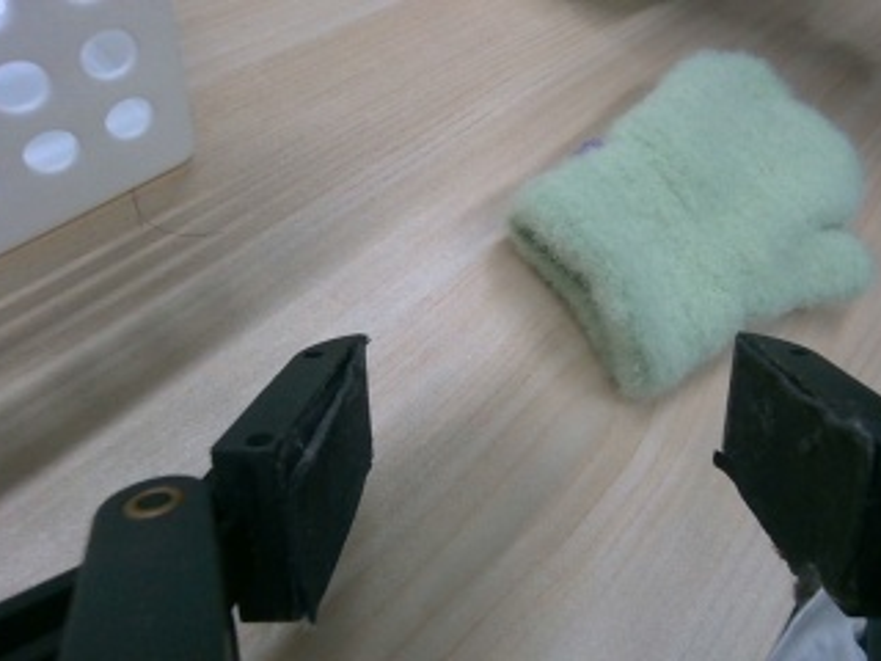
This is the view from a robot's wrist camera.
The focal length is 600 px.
For someone looking through this camera's viewfinder, is the plain mitten on their right or left?
Right.
Does dragging the plain mitten leftward take it away from the middle of the image?
No.
